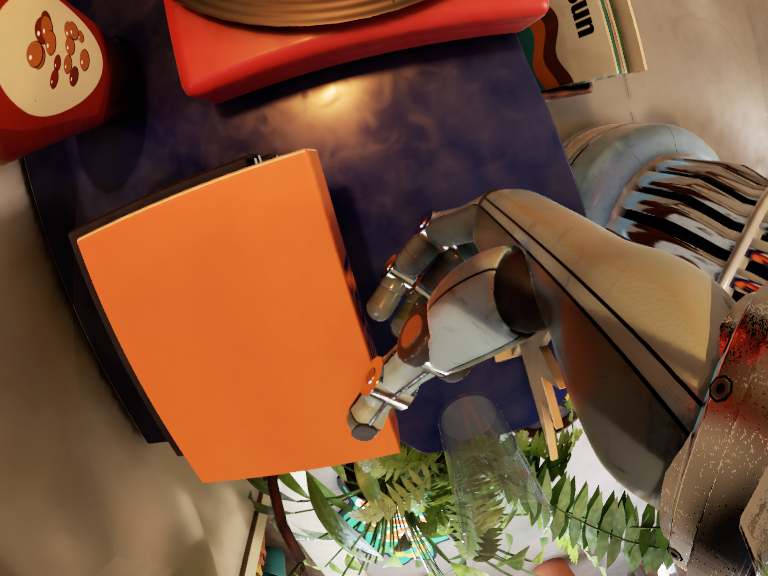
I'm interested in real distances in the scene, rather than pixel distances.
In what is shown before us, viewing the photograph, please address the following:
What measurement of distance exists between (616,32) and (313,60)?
440 millimetres

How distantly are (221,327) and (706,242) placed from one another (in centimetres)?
56.0

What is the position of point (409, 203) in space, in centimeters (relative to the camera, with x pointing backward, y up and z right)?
(-34.1, 7.4, 2.2)

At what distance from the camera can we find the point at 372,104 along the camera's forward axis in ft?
1.019

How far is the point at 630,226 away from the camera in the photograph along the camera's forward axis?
1.710 feet

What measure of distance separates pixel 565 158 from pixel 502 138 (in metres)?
0.066

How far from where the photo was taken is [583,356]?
6.6cm

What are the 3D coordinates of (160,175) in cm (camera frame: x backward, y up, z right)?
(-31.9, 10.5, -20.8)

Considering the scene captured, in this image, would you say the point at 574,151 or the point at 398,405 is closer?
the point at 398,405

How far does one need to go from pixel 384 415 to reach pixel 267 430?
0.334 ft

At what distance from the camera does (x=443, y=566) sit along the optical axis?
1.244 meters

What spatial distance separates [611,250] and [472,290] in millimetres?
44

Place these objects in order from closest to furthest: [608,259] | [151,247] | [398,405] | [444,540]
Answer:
1. [608,259]
2. [398,405]
3. [151,247]
4. [444,540]

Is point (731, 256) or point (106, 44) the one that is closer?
point (106, 44)

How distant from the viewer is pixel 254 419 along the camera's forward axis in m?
0.226

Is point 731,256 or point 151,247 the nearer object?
point 151,247

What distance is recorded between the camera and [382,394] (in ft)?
0.518

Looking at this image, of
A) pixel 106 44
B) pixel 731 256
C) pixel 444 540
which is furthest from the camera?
pixel 444 540

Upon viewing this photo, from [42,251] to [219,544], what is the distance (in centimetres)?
50.5

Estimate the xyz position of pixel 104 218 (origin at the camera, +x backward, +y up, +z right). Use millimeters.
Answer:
(-213, 46, -184)

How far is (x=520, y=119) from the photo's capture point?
0.319 meters

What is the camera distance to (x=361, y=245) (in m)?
0.352

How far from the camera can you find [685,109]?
2.387 feet
